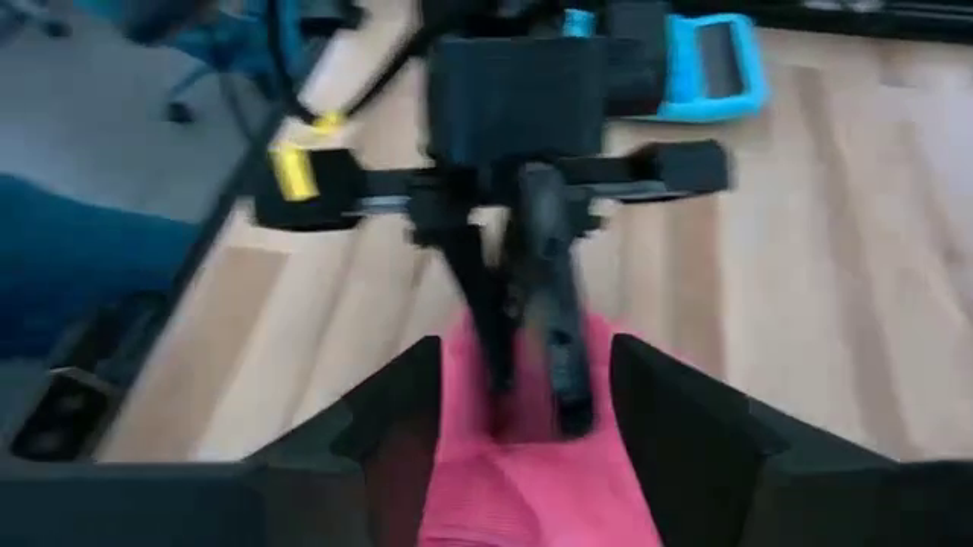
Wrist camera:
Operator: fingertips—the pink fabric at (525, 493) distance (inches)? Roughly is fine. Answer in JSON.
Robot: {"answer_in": 5}
